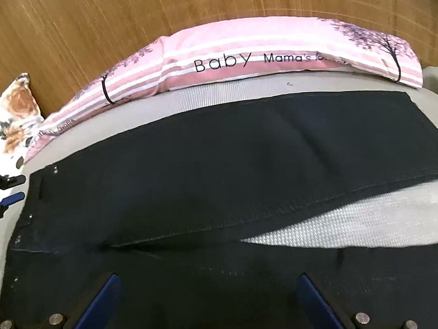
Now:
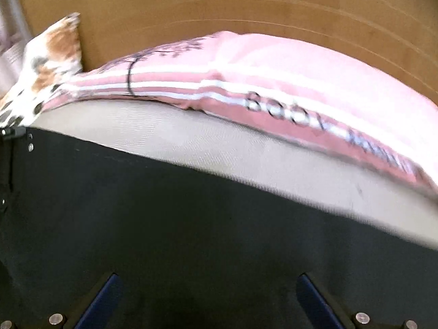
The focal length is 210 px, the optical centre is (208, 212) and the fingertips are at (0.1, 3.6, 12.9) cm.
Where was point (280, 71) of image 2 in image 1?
[208, 42]
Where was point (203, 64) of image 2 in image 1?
[158, 57]
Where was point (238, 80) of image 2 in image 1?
[185, 57]
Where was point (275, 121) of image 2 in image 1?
[217, 71]
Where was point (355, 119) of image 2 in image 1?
[264, 47]
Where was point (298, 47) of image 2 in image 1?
[211, 26]
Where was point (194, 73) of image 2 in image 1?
[154, 66]
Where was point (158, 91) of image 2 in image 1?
[132, 89]
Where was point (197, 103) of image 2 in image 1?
[163, 84]
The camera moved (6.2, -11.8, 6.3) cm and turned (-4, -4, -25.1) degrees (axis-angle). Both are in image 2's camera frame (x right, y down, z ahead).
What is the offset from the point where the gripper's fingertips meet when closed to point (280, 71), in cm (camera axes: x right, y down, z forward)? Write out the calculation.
Match in image 1: (208, 42)
Lens distortion: too large to triangulate
Depth ≈ 16.8 cm
Right of the camera ≈ 7.2 cm
Down from the camera ≈ -14.2 cm
From the fingertips = (right, down, depth) − fingertips = (7.2, -14.2, 16.8) − (0.1, 3.6, 12.9) = (7.1, -17.8, 3.9) cm
Would closing now pinch that exact spot? no
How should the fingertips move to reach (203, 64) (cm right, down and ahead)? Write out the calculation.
Match in image 1: (158, 57)
Lens distortion: too large to triangulate
Depth ≈ 19.6 cm
Right of the camera ≈ -0.6 cm
Down from the camera ≈ -16.8 cm
From the fingertips = (right, down, depth) − fingertips = (-0.6, -16.8, 19.6) − (0.1, 3.6, 12.9) = (-0.7, -20.4, 6.7) cm
Would closing now pinch that exact spot? no
